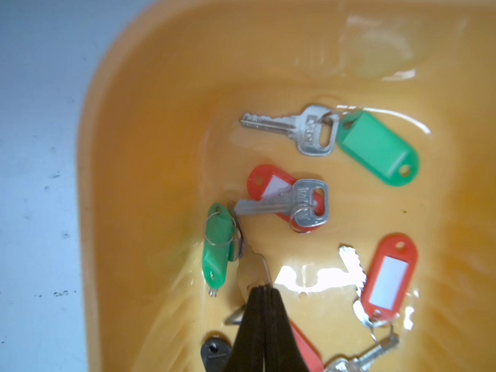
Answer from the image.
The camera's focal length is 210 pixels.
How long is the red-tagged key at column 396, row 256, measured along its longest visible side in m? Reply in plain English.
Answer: The estimate for the length of the red-tagged key at column 396, row 256 is 0.053 m.
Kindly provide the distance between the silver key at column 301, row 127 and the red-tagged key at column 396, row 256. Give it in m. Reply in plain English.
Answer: The distance from the silver key at column 301, row 127 to the red-tagged key at column 396, row 256 is 0.088 m.
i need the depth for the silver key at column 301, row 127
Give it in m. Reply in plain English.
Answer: The silver key at column 301, row 127 appears at a camera distance of 0.114 m.
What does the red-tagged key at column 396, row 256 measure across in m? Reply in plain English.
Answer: Side to side, the width of the red-tagged key at column 396, row 256 is about 0.023 m.
